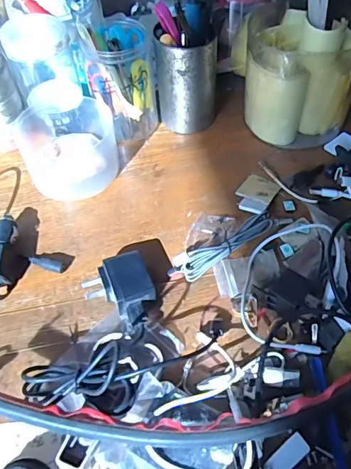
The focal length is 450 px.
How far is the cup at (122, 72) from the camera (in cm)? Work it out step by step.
Edge pixels: (110, 18), (136, 140)
True size ~ 13.8 cm
Size in pixels = sqrt((136 - 110)**2 + (140 - 18)**2) = 125 px
Depth = focal length * true size / size in pixels = 450 * 13.8 / 125 = 49.7 cm
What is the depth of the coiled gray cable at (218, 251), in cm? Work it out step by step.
Edge pixels: (170, 278), (269, 216)
True size ~ 10.9 cm
Size in pixels = sqrt((269 - 170)**2 + (278 - 216)**2) = 117 px
Depth = focal length * true size / size in pixels = 450 * 10.9 / 117 = 41.9 cm
